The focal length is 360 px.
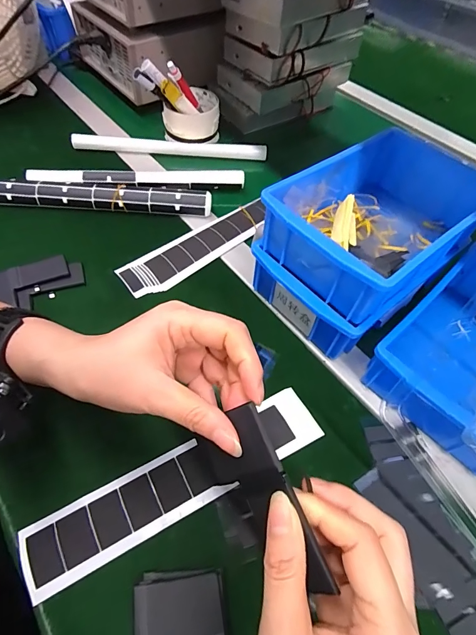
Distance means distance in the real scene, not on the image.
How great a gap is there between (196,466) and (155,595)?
0.288 feet

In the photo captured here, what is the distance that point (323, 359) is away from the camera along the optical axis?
36.8 centimetres

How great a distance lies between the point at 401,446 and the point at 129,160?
1.732 feet

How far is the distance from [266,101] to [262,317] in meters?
0.37

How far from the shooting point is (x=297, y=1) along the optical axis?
0.49m

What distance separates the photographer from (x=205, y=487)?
29.2cm

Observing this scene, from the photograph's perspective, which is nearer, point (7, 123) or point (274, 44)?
point (274, 44)

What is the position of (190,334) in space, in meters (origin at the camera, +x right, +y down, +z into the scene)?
(-0.027, 0.010, 0.203)

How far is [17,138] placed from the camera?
1.826ft

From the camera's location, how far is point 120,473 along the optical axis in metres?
0.29

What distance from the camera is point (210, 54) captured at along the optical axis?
0.61 meters

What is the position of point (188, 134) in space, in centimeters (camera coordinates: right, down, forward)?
(-7.7, -28.0, 55.2)

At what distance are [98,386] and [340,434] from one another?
0.22m

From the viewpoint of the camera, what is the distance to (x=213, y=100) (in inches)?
22.95

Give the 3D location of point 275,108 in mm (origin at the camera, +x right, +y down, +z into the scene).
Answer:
(60, -340, 592)

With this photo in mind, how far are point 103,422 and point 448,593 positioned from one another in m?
0.30

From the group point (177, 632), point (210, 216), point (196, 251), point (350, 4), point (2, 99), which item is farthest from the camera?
point (2, 99)

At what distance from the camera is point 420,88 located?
80.2 centimetres

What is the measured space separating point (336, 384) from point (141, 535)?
0.690ft

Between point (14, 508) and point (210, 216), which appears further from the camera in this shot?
point (210, 216)

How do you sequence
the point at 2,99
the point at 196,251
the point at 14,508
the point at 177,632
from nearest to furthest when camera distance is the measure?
the point at 177,632 → the point at 14,508 → the point at 196,251 → the point at 2,99

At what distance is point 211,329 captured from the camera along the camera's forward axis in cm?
19.9
